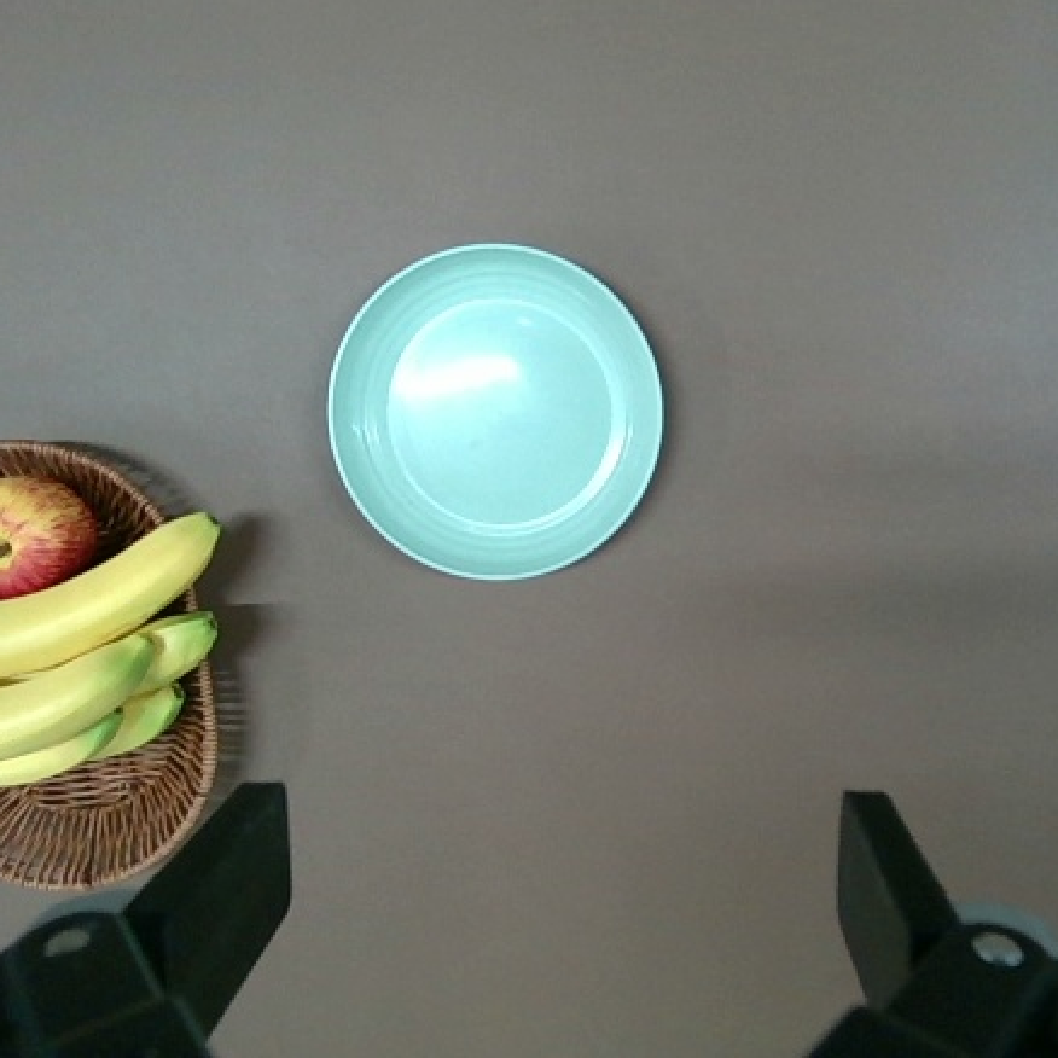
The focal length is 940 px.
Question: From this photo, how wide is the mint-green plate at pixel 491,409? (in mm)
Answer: 199

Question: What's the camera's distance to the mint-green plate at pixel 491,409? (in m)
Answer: 0.571

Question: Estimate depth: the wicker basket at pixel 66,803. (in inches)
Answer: 23.4

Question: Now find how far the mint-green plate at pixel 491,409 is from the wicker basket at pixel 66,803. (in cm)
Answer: 37.3

